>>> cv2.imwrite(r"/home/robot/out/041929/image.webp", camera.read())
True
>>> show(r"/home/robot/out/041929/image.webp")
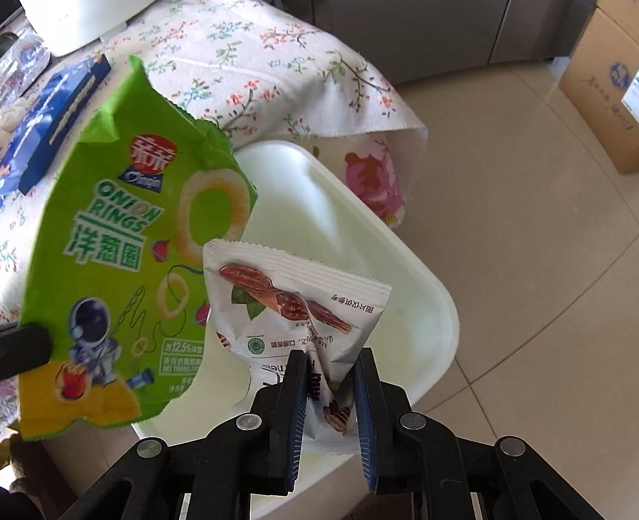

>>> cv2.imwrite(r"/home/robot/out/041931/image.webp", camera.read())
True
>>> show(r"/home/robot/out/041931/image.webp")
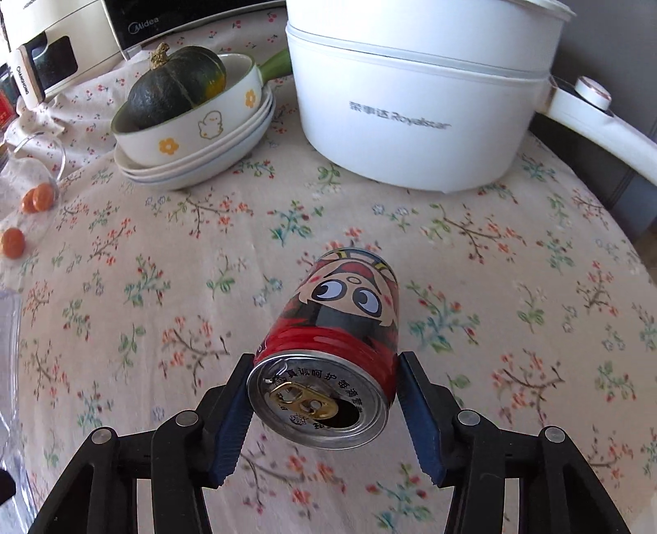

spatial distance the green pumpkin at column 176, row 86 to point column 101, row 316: 210 millimeters.
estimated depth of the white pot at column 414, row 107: 152 millimeters.
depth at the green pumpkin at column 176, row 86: 183 millimeters.
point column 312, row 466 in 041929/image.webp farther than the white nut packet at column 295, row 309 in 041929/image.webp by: 56 millimeters.
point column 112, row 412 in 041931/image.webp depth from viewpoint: 137 millimeters.
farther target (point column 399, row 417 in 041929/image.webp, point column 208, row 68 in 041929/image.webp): Point column 208, row 68 in 041929/image.webp.
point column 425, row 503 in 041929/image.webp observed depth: 44 millimeters.
